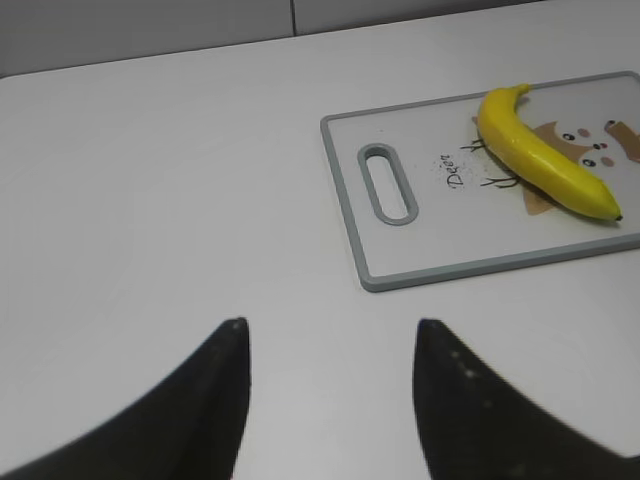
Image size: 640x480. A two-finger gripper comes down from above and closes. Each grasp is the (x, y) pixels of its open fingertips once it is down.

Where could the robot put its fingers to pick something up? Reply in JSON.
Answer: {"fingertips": [[466, 158], [532, 128]]}

